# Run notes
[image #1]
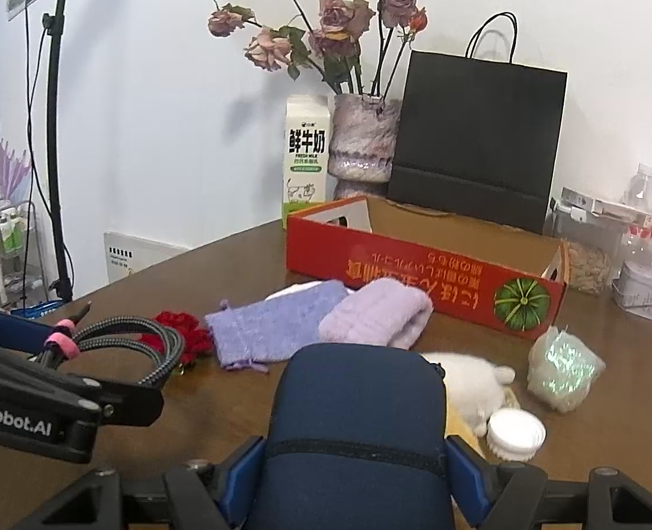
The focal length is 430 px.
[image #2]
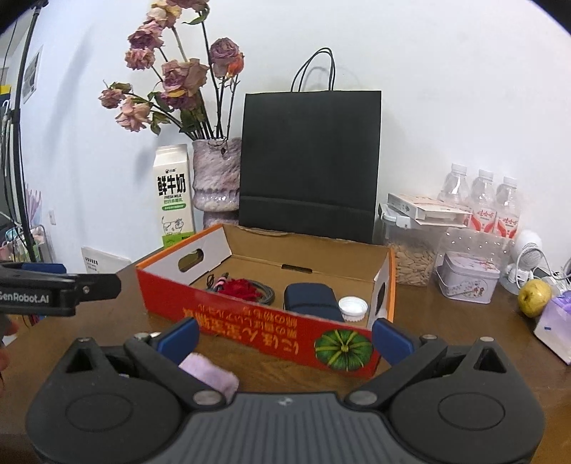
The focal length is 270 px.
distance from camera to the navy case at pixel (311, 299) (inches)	13.7
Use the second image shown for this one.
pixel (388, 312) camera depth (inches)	10.0
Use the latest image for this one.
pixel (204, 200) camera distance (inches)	19.8
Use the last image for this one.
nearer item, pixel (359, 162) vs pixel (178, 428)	pixel (178, 428)
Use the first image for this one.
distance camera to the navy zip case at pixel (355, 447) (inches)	4.7
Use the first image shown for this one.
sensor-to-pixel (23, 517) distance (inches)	6.6
